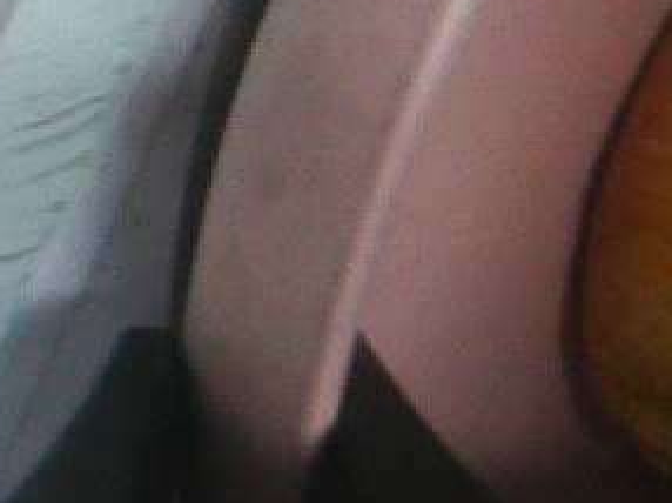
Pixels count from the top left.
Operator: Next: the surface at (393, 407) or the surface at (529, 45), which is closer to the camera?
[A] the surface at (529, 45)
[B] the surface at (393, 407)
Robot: [B] the surface at (393, 407)
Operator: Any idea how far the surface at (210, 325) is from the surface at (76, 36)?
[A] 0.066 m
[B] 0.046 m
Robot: [B] 0.046 m
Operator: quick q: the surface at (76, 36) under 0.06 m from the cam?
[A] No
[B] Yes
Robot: [A] No
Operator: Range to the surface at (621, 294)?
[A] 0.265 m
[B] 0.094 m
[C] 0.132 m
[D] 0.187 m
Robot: [D] 0.187 m
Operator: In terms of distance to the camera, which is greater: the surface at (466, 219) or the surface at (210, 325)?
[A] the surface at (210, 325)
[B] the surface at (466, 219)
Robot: [B] the surface at (466, 219)
